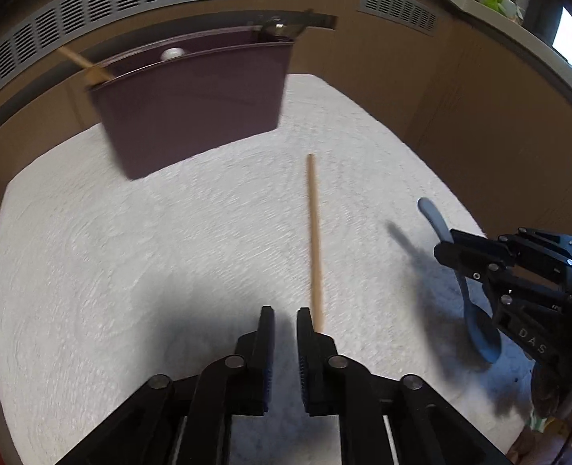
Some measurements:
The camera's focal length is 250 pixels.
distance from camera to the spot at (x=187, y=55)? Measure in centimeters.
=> approx. 14.2 cm
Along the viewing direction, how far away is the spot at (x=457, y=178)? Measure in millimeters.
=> approx. 627 mm
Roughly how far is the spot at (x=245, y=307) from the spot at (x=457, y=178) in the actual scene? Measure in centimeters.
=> approx. 77.4 cm
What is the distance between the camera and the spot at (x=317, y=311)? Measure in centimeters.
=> approx. 16.0 cm
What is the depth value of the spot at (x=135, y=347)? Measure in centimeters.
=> approx. 12.9 cm
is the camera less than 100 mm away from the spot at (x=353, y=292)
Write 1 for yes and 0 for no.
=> 0
